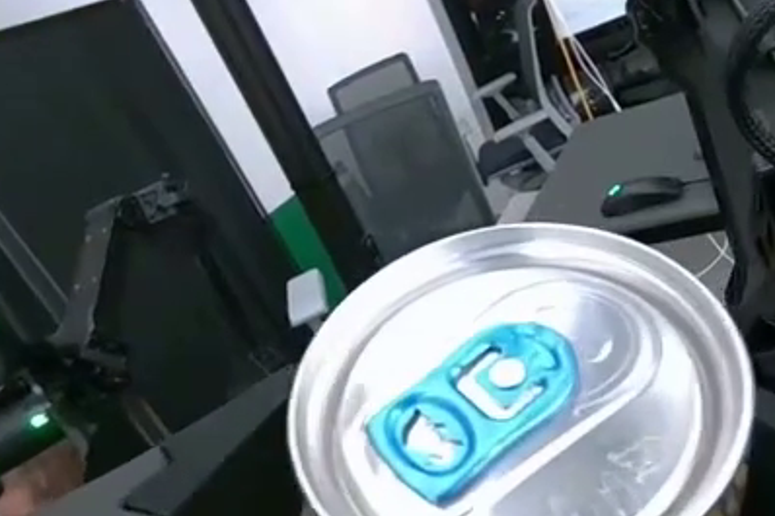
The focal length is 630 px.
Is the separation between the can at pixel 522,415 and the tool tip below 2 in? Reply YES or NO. YES
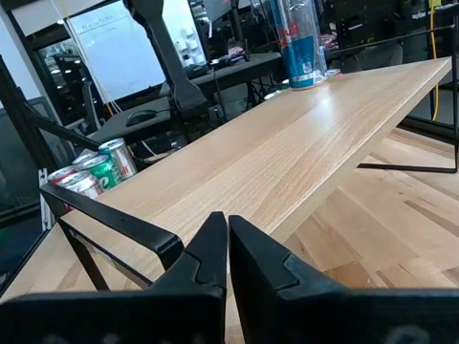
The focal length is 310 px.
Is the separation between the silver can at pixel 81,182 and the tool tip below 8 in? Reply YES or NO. NO
